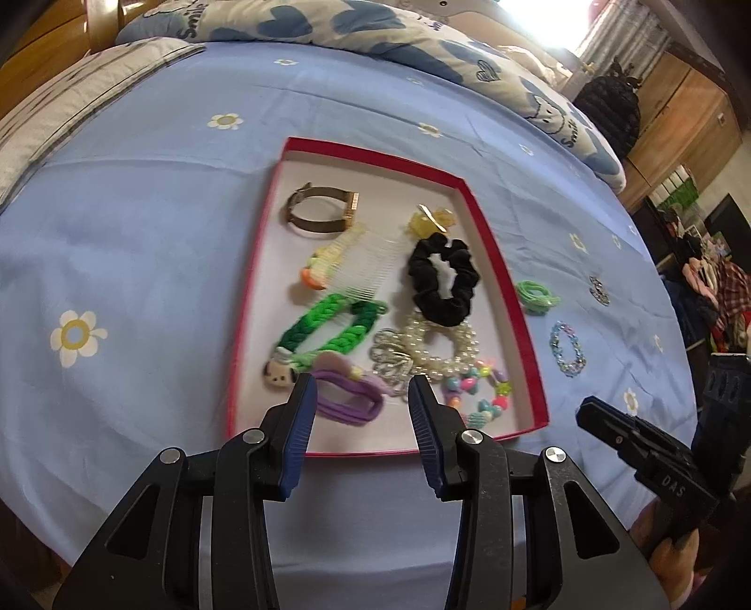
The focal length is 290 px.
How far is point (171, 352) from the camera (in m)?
0.148
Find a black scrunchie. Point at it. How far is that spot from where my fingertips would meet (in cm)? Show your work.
Where the fingertips would meet: at (361, 384), depth ≈ 13.1 cm
Black scrunchie: at (447, 312), depth ≈ 19.2 cm
Ahead = object depth − fingertip depth = 19.2 − 13.1 = 6.1 cm
Right of the fingertips ≈ 5.8 cm
Down from the fingertips ≈ -3.3 cm
Total distance = √(ahead² + right² + down²) = √(6.1² + 5.8² + (-3.3)²) = 9.0 cm
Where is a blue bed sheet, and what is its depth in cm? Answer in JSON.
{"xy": [134, 227], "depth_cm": 17.9}
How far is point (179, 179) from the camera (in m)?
0.217
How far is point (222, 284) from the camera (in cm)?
18.3
